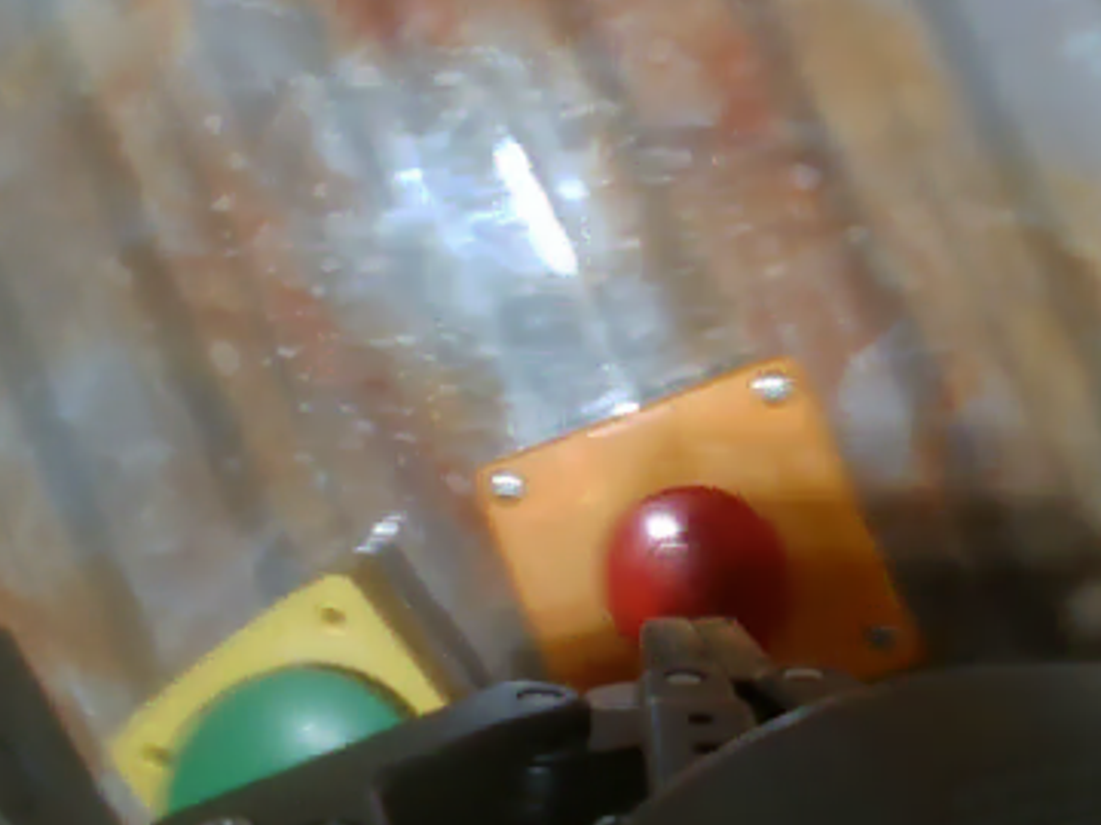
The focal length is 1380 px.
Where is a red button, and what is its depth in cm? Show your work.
Position in the image: (698, 566)
Endpoints: (607, 563), (784, 563)
Span in the image = 784 - 607 = 177 px
True span ≈ 3.7 cm
Depth = focal length · true span / span in the image = 1380 · 3.7 / 177 = 28.8 cm
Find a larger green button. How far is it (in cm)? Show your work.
Position in the image: (304, 710)
Endpoints: (171, 763), (370, 684)
Span in the image = √((370 - 171)² + (763 - 684)²) = 214 px
True span ≈ 4.6 cm
Depth = focal length · true span / span in the image = 1380 · 4.6 / 214 = 29.7 cm
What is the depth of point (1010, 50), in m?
0.369
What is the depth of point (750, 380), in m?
0.309
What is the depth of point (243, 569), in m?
0.383
